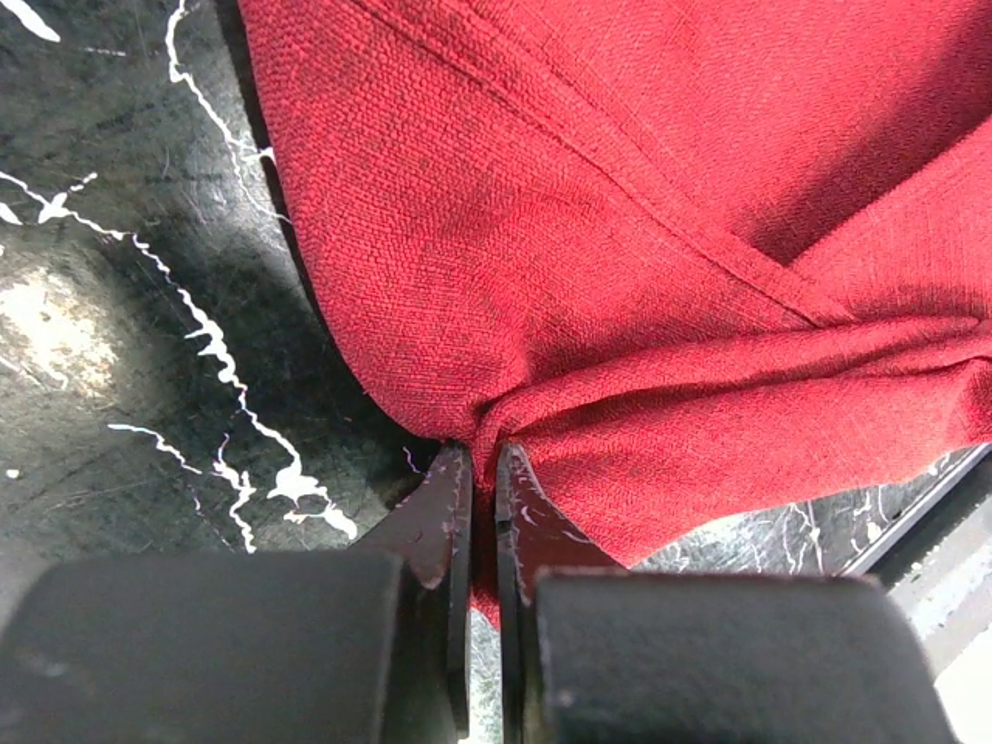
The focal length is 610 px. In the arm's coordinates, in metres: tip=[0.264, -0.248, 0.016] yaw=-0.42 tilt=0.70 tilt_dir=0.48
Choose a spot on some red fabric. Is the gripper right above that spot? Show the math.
Red fabric: pixel (667, 244)
Where the gripper would land: (490, 456)
Offset right in the image: about 0.049 m
Offset up in the image: about 0.049 m
Image right, in the arm's axes = (cos(yaw), sin(yaw)) = (cos(-0.42), sin(-0.42)) = (0.913, -0.408)
Image up, in the arm's axes = (-sin(yaw), cos(yaw)) = (0.408, 0.913)
Move = offset right * image right + offset up * image up = 0.049 * (0.913, -0.408) + 0.049 * (0.408, 0.913) = (0.065, 0.025) m
New position = tip + move = (0.264, -0.248) + (0.065, 0.025) = (0.329, -0.223) m
Length of the move = sqrt(0.065^2 + 0.025^2) = 0.070 m
Lined up (within 0.02 m)? 0.070 >= 0.02, so no
